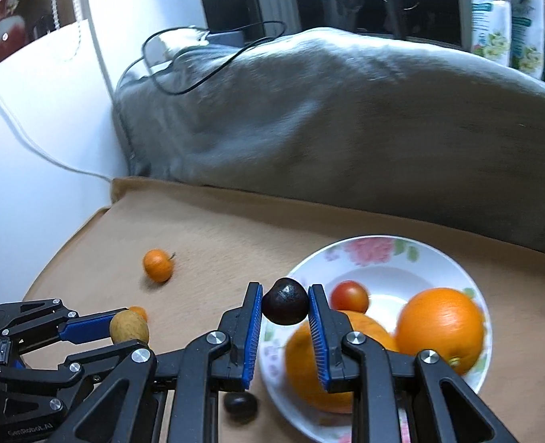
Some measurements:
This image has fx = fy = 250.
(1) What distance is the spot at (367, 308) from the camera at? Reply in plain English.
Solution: Looks like 17.2 cm.
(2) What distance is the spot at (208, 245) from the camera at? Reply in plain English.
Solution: Looks like 28.3 cm.
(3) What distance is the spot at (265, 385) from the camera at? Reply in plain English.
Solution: Looks like 15.9 cm.
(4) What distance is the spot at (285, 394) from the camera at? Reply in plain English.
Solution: Looks like 13.2 cm.
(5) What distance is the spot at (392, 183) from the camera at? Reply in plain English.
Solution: Looks like 20.8 cm.
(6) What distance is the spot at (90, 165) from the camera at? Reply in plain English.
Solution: Looks like 36.2 cm.
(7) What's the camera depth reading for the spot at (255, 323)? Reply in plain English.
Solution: 8.9 cm.
